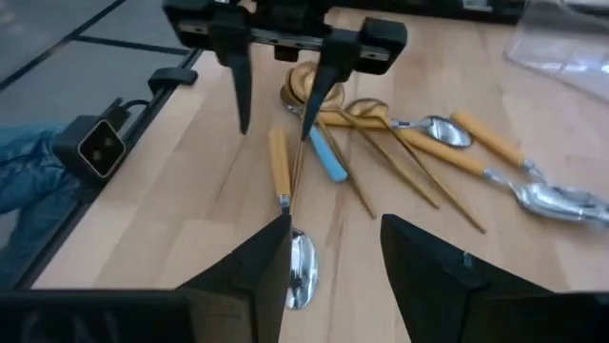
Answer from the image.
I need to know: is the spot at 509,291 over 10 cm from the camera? no
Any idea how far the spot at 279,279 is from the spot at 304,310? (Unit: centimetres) ~16.6 cm
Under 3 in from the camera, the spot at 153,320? yes
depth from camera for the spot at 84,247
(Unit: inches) ~10.1 in
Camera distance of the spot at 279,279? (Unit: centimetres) ~8.1 cm
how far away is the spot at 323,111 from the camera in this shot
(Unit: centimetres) ~35.5 cm
